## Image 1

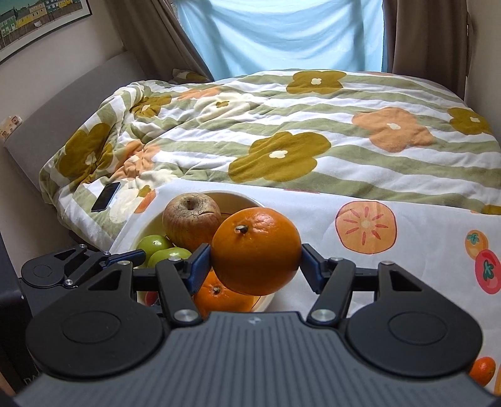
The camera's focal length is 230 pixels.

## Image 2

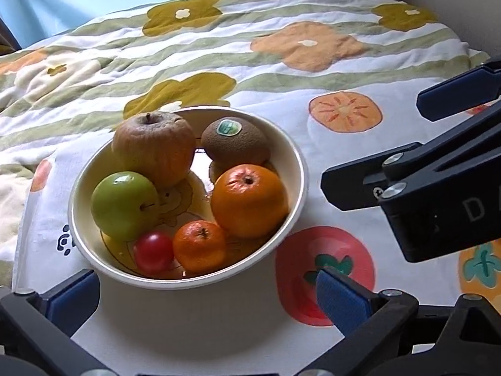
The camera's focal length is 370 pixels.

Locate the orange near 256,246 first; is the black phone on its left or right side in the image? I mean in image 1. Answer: left
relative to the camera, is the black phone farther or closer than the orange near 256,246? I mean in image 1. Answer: farther
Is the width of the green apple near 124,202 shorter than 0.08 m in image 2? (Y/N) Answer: Y
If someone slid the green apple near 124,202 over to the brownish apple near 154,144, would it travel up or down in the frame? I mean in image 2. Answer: up
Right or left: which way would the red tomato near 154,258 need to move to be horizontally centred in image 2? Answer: right
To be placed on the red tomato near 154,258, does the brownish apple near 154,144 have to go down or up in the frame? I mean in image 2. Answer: down
